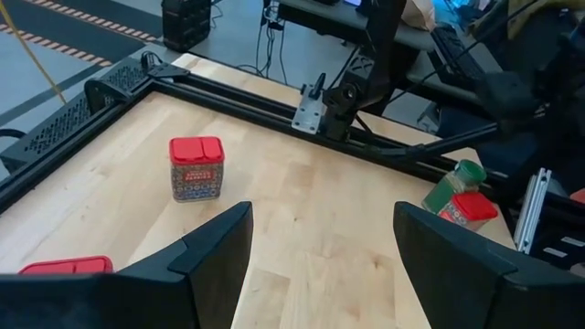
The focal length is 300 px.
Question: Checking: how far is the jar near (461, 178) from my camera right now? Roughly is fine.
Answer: 18 inches.

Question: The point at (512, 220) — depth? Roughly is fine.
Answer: 22 inches.

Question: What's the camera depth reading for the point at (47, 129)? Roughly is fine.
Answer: 31 inches.

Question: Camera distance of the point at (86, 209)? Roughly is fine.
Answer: 15 inches.

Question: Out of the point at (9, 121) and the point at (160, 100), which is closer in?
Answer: The point at (160, 100).

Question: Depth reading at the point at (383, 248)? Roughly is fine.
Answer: 17 inches.

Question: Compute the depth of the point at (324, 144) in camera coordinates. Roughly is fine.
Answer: 23 inches.

